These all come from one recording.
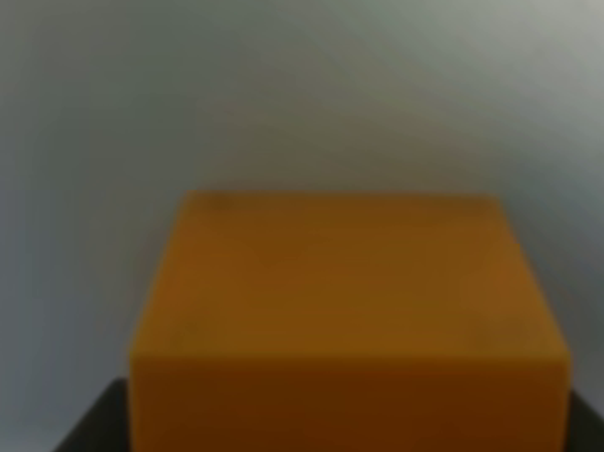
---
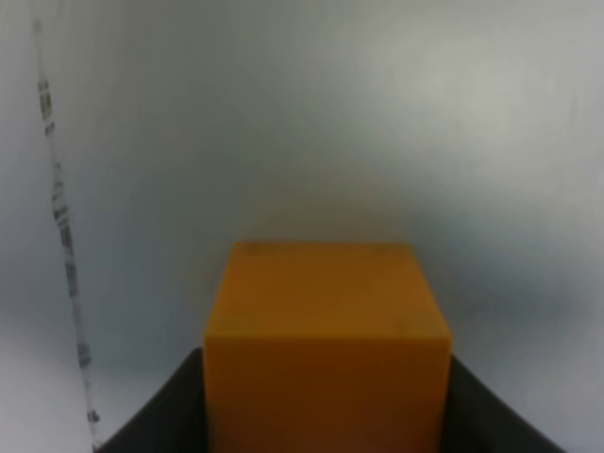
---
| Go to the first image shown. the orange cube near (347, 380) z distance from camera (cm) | 9.6 |
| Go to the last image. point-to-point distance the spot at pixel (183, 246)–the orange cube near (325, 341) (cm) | 5.0 |
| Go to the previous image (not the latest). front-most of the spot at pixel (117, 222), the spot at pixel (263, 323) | spot at pixel (263, 323) |
